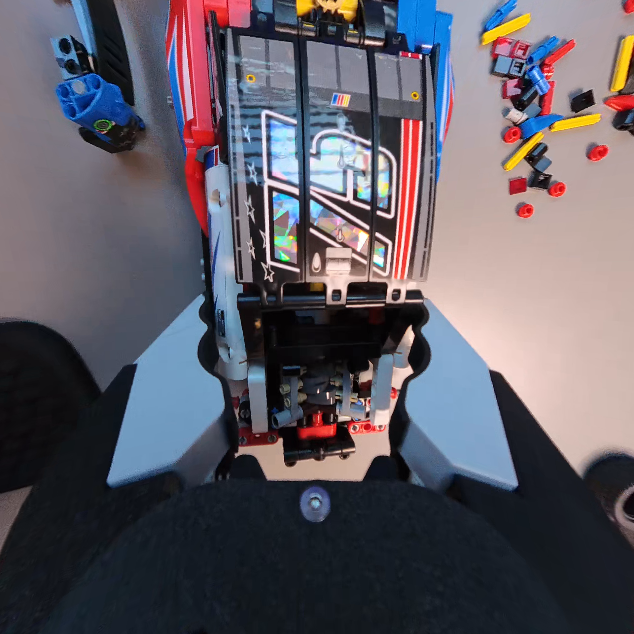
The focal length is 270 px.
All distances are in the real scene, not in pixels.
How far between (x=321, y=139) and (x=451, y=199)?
109mm

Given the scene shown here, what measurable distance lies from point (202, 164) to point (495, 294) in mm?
184

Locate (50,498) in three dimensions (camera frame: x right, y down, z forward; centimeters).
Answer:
(-5.4, 3.6, 5.4)

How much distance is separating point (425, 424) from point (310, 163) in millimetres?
88

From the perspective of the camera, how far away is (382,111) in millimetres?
94

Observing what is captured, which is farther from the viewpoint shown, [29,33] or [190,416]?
[29,33]

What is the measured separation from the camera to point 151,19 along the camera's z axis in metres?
0.149

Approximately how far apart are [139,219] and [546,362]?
29.1 centimetres

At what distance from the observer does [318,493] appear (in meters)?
0.052

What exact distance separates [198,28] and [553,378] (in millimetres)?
269

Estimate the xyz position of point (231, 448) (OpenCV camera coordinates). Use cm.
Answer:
(-2.5, 3.8, 7.7)

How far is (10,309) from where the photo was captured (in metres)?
0.194

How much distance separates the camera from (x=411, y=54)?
9.6 centimetres

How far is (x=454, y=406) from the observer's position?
0.073m

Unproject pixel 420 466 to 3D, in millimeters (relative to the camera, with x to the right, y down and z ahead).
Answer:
(27, 39, 69)

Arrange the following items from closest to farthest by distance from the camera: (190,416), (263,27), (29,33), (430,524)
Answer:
(430,524) < (190,416) < (263,27) < (29,33)

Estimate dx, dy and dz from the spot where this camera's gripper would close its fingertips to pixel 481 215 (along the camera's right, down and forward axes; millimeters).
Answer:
(102, -48, 12)

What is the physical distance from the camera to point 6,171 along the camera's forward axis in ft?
0.564

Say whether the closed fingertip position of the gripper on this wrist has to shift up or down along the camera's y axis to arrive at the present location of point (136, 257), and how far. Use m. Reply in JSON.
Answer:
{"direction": "up", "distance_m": 0.026}

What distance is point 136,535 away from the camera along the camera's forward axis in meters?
0.045

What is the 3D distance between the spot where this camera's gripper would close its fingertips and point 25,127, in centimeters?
20.8

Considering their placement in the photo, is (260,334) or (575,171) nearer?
(260,334)

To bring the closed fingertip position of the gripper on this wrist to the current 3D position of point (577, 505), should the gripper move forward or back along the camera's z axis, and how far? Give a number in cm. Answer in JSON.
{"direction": "back", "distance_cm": 10.0}

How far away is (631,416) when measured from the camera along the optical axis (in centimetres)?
18.9

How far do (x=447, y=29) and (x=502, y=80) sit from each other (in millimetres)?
67

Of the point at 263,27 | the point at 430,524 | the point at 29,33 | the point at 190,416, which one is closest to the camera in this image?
the point at 430,524

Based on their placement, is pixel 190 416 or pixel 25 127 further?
pixel 25 127
